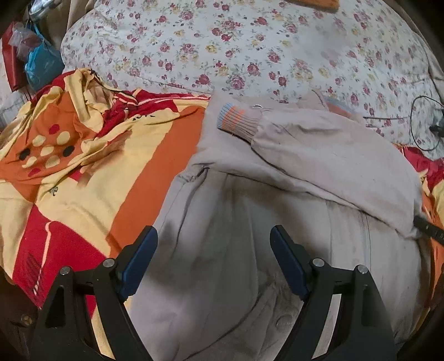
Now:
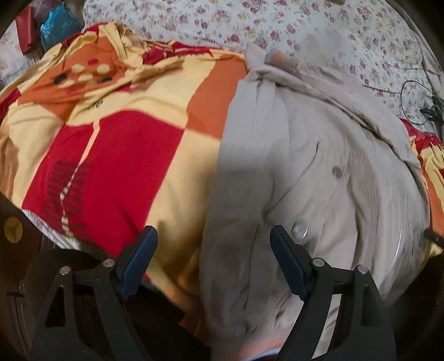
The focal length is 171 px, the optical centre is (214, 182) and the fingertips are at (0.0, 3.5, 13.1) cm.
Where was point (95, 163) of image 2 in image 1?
[51, 268]
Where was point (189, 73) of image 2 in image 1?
[132, 156]
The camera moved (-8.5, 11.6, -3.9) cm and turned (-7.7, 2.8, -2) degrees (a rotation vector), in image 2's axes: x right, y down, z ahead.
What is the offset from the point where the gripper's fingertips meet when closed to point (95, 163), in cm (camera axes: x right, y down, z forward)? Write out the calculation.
In image 1: (51, 268)
Lens distortion: too large to triangulate
Estimated depth ≈ 16.5 cm
Right of the camera ≈ -13.8 cm
Down from the camera ≈ -2.3 cm
From the fingertips = (right, down, depth) - fingertips = (-13.8, -2.3, 16.5) - (0.0, 3.5, 13.1) = (-13.8, -5.8, 3.4) cm
Between the fingers? no
